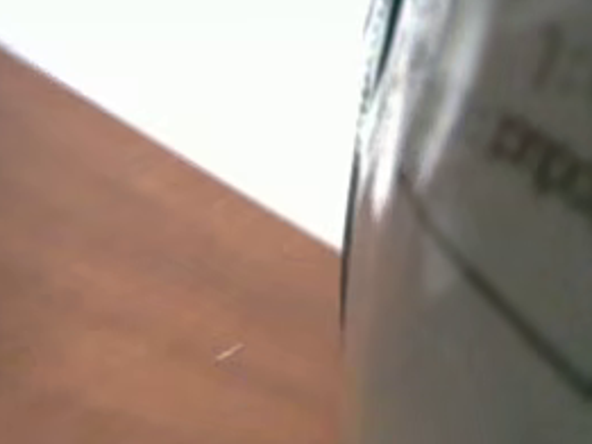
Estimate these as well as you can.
### Of the spot at column 214, row 44 and the spot at column 307, row 304, which lies nearer to the camera?
The spot at column 214, row 44 and the spot at column 307, row 304 differ in depth, and the closer of them is the spot at column 214, row 44.

### Of the spot at column 320, row 370 and the spot at column 121, row 306, which lies nearer to the camera?
The spot at column 320, row 370 and the spot at column 121, row 306 differ in depth, and the closer of them is the spot at column 121, row 306.

### Please tell me the depth of the spot at column 21, row 241 as seen from the camera. I need it in cm.
The estimated depth of the spot at column 21, row 241 from the camera is 35.0 centimetres.

### Tell me the distance between the camera and the spot at column 91, row 316. I need it in cm.
The distance between the lens and the spot at column 91, row 316 is 35.9 centimetres.

### Give the depth of the spot at column 225, row 402 relative to the camera. I need it in cm.
The estimated depth of the spot at column 225, row 402 from the camera is 38.9 centimetres.

